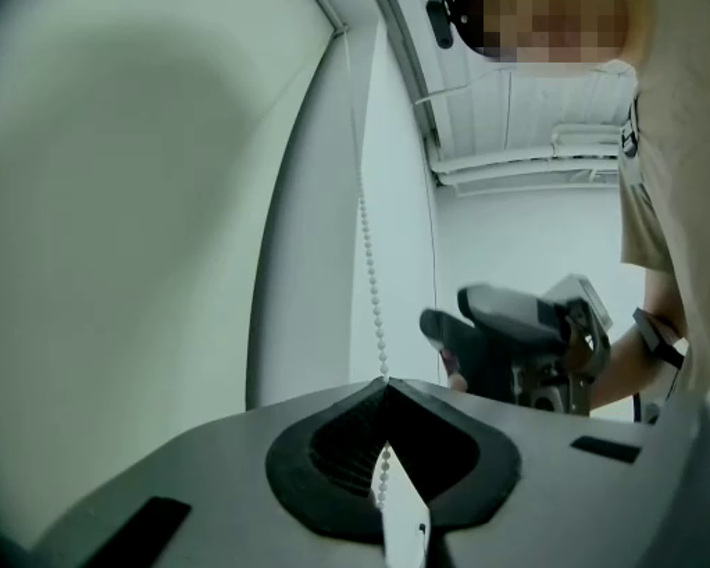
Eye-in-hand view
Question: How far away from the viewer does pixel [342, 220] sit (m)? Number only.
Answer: 0.30

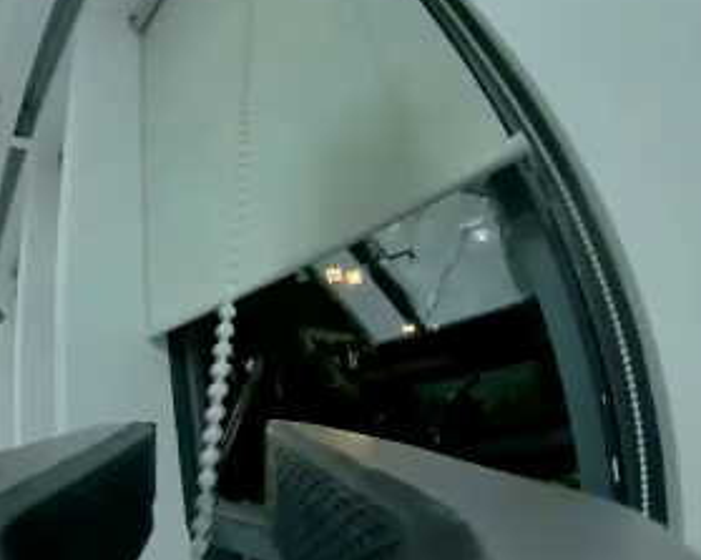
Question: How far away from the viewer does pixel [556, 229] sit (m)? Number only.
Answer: 0.40

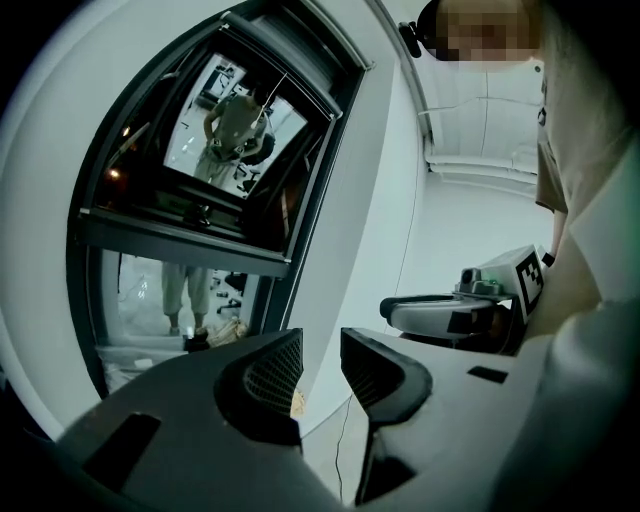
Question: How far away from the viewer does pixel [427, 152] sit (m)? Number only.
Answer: 1.31

